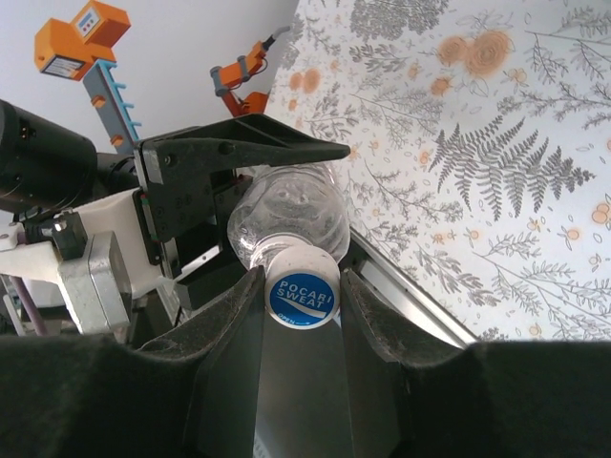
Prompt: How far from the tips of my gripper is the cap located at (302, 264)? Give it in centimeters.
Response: 0.5 centimeters

